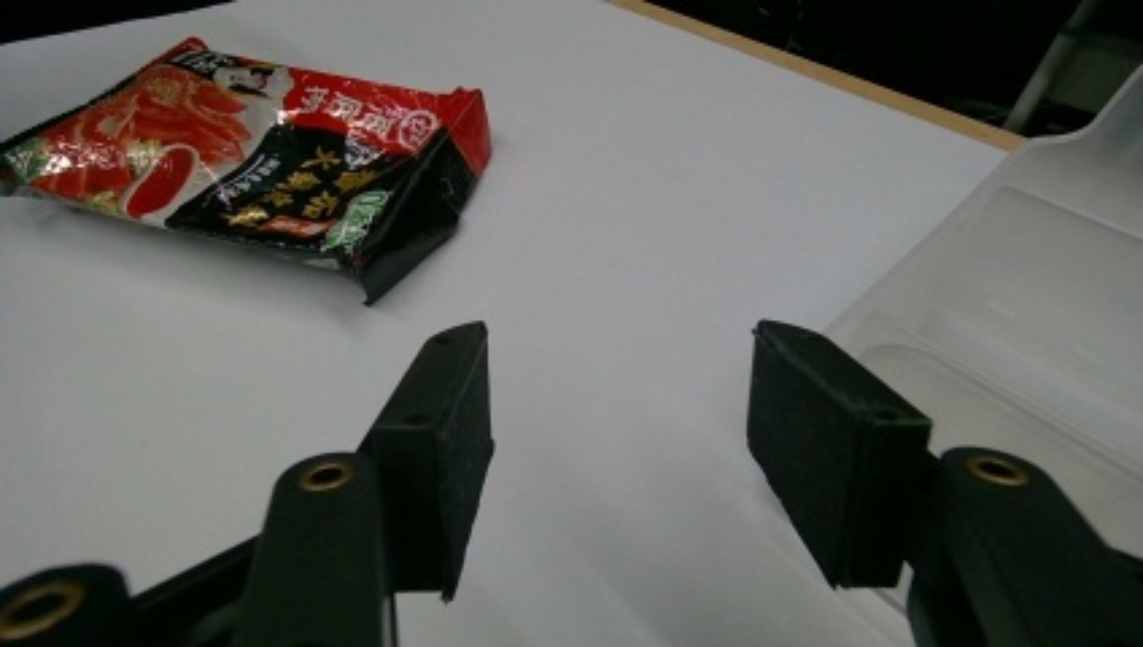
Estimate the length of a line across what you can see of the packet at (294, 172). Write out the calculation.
Real span ≈ 20.7 cm
Endpoints: (37, 125), (464, 204)
Span in pixels = √((464 - 37)² + (204 - 125)²) = 434 px
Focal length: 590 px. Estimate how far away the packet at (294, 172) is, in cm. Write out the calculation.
Distance from the camera = focal length · real span / span in pixels = 590 · 20.7 / 434 = 28.1 cm
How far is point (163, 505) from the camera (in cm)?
18.6
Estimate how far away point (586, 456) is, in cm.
20.2
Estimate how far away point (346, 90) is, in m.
0.33
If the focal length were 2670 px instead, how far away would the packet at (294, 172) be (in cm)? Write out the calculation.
Distance from the camera = focal length · real span / span in pixels = 2670 · 20.7 / 434 = 127.3 cm
